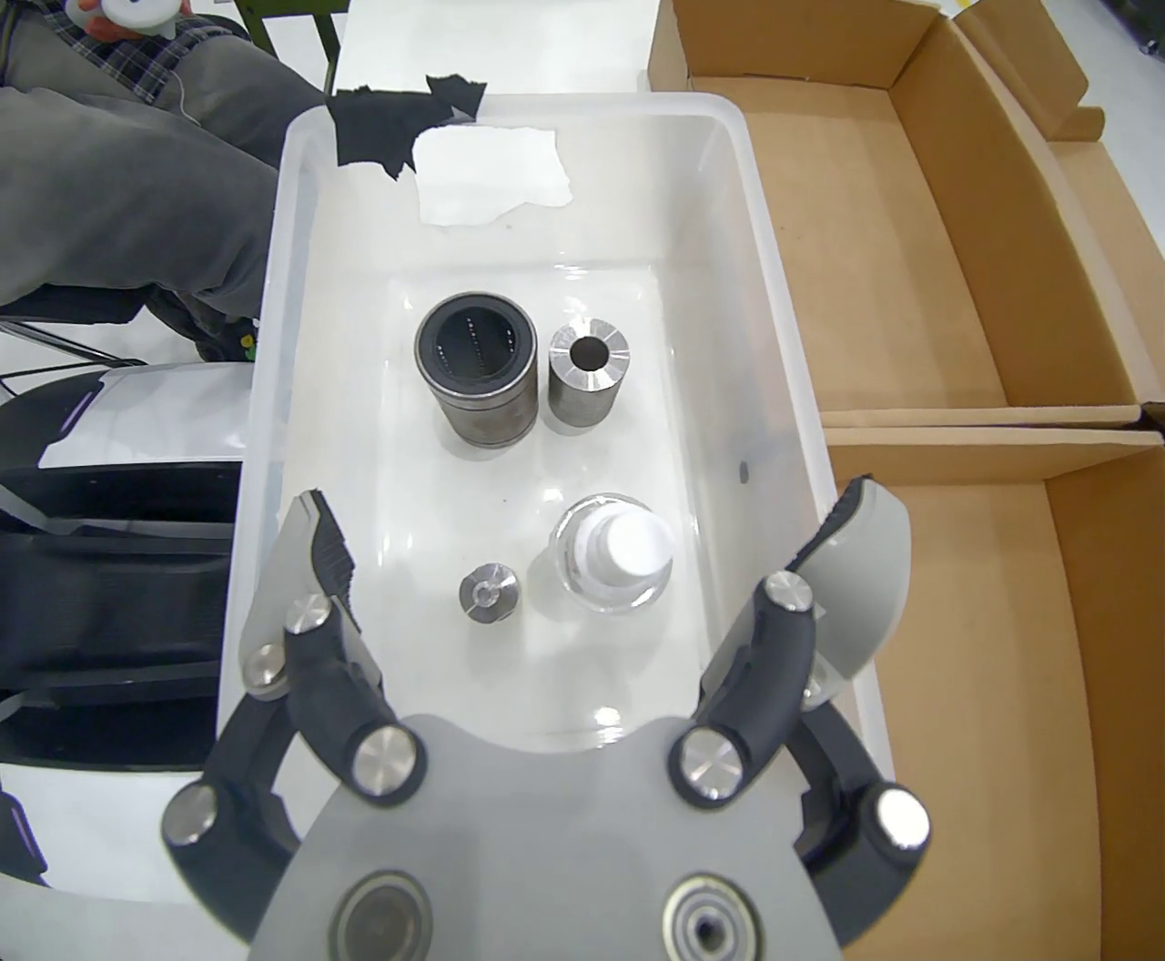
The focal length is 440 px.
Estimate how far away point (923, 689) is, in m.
0.217
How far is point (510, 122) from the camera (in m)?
0.186
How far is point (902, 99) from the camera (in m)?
0.315
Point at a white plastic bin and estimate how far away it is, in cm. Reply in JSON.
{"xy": [661, 245], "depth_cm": 26.2}
